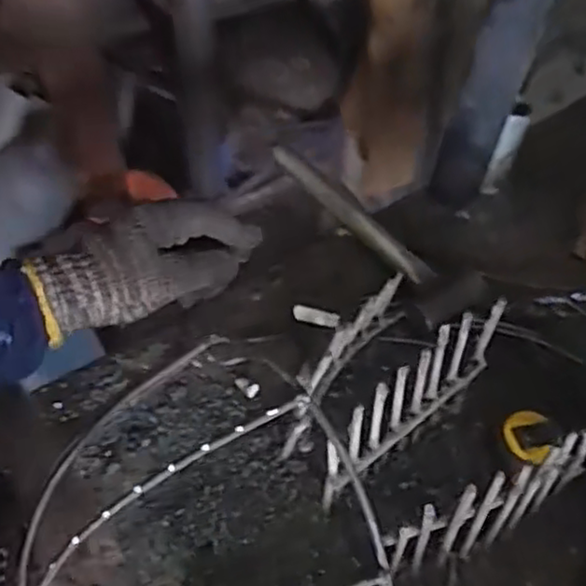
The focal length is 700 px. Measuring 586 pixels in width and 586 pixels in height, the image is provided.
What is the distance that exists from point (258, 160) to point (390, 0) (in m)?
0.488

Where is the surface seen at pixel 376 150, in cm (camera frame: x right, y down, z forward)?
(15.5, -26.5, 128.4)

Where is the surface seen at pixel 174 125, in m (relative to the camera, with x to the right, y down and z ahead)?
(-0.265, -0.376, 1.548)

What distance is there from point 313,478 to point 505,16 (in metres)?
0.371

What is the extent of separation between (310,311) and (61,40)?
0.834 metres

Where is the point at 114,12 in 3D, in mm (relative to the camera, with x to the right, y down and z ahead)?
(-295, -464, 1134)

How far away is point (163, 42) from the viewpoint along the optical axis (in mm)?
1295

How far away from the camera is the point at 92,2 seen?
1098 mm

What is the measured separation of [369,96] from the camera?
1.214m

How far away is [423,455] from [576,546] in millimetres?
118

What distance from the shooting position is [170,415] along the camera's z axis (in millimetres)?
521

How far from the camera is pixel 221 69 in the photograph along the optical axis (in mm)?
1380

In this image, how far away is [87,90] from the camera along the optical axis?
4.550 feet

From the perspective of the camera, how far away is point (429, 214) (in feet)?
2.254

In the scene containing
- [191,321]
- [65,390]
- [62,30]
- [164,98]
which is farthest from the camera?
[164,98]

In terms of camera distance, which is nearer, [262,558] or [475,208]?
[262,558]

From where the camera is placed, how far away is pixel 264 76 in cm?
139.6

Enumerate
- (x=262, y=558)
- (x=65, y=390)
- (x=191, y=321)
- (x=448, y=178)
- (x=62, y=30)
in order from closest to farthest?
(x=262, y=558) → (x=65, y=390) → (x=191, y=321) → (x=448, y=178) → (x=62, y=30)

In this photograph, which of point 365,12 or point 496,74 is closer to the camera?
point 496,74

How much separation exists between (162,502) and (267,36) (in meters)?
1.017

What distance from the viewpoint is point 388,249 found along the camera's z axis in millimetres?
606

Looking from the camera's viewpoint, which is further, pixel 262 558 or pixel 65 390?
pixel 65 390

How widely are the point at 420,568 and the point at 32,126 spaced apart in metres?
1.347
